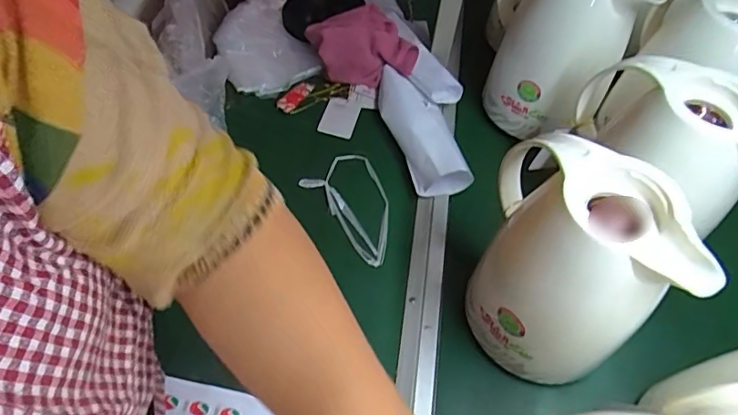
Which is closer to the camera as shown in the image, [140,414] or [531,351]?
[140,414]

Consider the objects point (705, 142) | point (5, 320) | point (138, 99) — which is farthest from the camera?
point (705, 142)

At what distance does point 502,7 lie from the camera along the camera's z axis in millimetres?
757

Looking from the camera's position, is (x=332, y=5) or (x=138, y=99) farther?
(x=332, y=5)

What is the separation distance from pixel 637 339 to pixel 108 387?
24.17 inches

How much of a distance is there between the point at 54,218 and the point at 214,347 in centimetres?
13.8

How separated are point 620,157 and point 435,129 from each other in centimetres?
30.0

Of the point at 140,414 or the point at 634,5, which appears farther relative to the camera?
the point at 634,5

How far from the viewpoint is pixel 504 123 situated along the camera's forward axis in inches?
29.41

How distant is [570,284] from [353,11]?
0.573 m

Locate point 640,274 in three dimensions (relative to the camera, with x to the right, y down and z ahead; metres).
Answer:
(0.207, 0.050, 0.399)

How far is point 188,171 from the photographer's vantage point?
0.947ft

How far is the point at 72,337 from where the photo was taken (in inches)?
10.44

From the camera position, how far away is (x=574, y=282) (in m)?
0.427

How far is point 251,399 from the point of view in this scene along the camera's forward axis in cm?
53.4

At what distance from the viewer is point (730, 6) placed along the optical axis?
0.597 m

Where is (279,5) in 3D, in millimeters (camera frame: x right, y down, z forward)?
(-156, -350, 877)

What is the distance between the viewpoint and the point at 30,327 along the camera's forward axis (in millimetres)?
235

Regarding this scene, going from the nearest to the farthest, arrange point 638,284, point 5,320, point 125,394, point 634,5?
point 5,320 → point 125,394 → point 638,284 → point 634,5

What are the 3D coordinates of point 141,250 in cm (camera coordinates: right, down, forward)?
(-13.3, 2.5, 29.5)

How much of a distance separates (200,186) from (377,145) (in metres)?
0.444

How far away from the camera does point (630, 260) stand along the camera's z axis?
391mm

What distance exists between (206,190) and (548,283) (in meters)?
0.305
